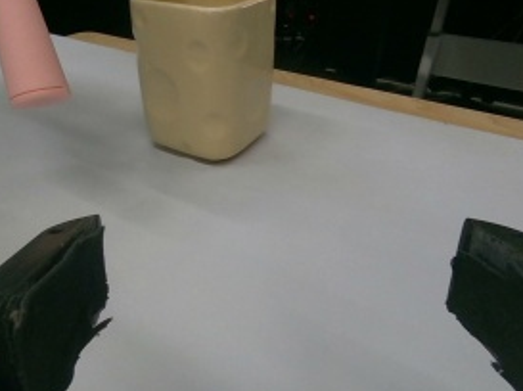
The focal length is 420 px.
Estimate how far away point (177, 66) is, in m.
0.28
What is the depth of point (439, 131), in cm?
36.6
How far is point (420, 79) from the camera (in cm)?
155.9
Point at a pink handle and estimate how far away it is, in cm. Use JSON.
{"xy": [37, 83], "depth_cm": 21.7}
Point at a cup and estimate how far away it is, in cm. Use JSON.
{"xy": [204, 25], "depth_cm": 25.4}
